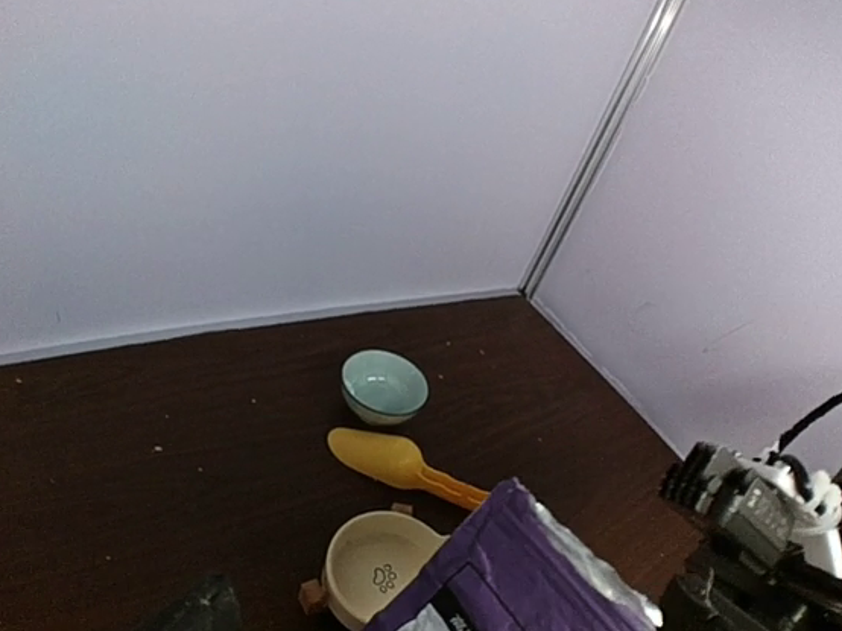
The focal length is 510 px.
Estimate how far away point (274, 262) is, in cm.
69.2
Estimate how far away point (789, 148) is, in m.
0.644
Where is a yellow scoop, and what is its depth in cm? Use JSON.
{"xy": [388, 458], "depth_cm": 57.3}
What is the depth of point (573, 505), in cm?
64.9
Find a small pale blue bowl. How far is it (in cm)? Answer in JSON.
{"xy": [383, 386], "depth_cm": 65.7}
